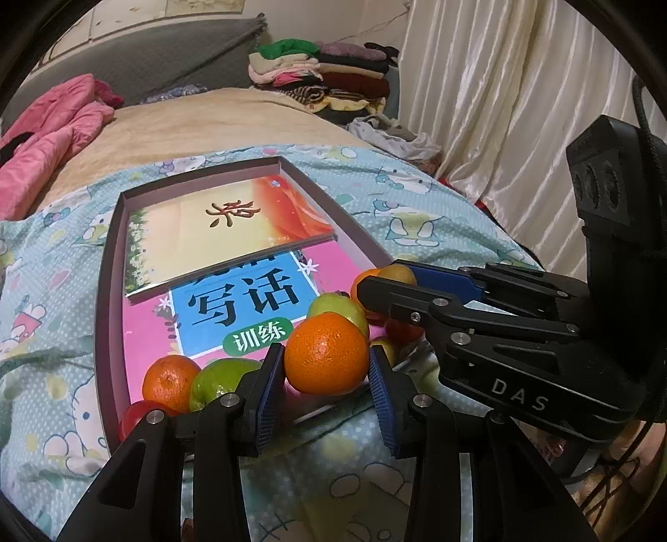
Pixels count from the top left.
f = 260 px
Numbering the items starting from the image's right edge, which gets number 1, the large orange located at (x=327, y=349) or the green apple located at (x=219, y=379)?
The large orange.
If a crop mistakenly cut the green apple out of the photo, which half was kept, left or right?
Right.
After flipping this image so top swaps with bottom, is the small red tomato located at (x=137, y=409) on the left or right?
Left.
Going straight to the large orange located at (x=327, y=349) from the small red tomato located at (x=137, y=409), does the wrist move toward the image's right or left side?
Right.
